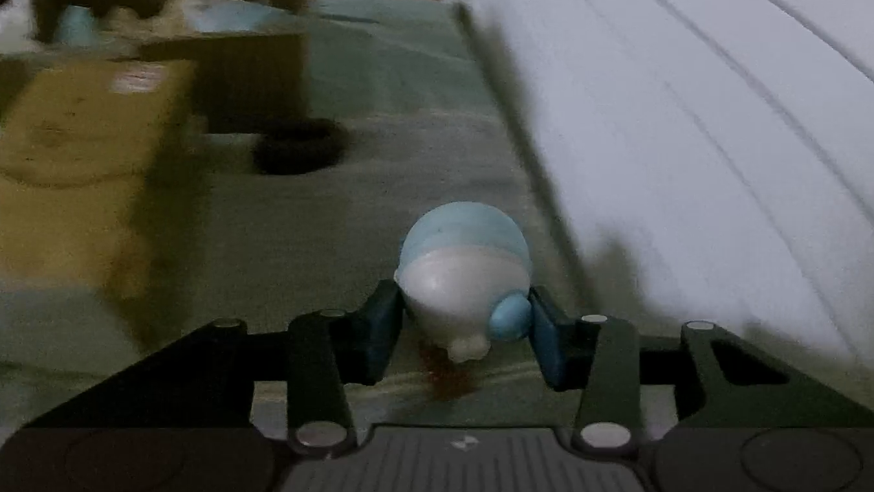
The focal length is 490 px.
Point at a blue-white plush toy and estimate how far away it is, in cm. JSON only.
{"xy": [465, 263], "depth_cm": 13.0}
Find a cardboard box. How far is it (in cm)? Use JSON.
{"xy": [80, 202], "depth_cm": 11.9}
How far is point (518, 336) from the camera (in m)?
0.128
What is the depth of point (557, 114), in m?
0.259
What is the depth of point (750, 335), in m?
0.120
